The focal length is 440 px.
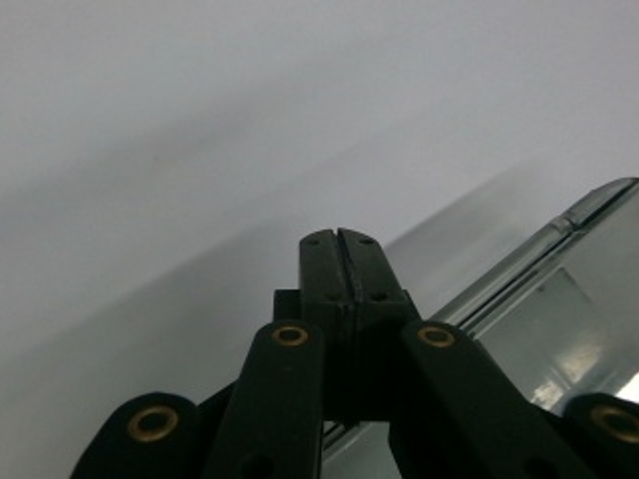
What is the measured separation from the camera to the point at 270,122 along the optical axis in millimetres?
162

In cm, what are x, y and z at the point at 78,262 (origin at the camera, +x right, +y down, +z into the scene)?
(-7.6, 0.7, 13.3)

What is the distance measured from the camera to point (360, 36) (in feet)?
0.598

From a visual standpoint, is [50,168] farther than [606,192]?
No

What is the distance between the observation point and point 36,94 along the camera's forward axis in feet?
0.485

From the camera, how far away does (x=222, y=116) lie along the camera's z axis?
159 millimetres

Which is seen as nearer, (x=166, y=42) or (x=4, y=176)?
(x=4, y=176)

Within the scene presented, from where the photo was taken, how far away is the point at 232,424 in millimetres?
54

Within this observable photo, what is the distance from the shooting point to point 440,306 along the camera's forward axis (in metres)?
0.146

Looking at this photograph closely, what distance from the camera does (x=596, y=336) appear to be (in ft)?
0.492

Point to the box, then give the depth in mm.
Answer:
(604, 300), 159 mm

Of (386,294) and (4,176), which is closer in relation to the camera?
(386,294)

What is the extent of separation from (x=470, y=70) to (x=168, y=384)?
0.170 m

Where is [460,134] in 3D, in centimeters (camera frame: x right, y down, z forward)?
(5.6, -4.2, 17.6)

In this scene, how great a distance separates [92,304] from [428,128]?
13.7 cm

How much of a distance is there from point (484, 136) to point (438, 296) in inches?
2.83

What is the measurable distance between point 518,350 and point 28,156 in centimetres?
17.1

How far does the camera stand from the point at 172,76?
16.0 centimetres
